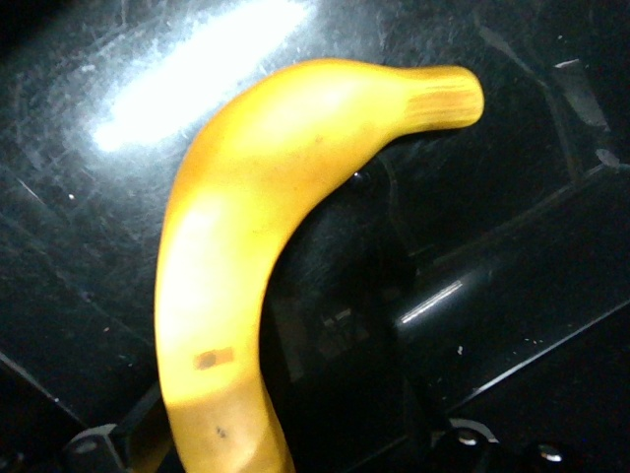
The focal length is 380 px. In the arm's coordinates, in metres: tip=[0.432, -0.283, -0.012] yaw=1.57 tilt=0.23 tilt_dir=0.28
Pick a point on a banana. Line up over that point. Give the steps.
Banana: at (237, 256)
Spot straight below the gripper: (294, 385)
Offset right in the image ≈ -0.013 m
Offset up in the image ≈ 0.074 m
Image right, in the arm's axes = (cos(yaw), sin(yaw)) = (cos(1.57), sin(1.57)) = (0.001, 1.000)
Image up, in the arm's axes = (-sin(yaw), cos(yaw)) = (-1.000, 0.001)
Move = offset right * image right + offset up * image up = -0.013 * (0.001, 1.000) + 0.074 * (-1.000, 0.001) = (-0.074, -0.013) m
New position = tip + move = (0.432, -0.283) + (-0.074, -0.013) = (0.358, -0.296) m
Distance to move = sqrt((-0.074)^2 + (-0.013)^2) = 0.075 m
Lined up to begin with (within 0.02 m)? 0.075 >= 0.02, so no
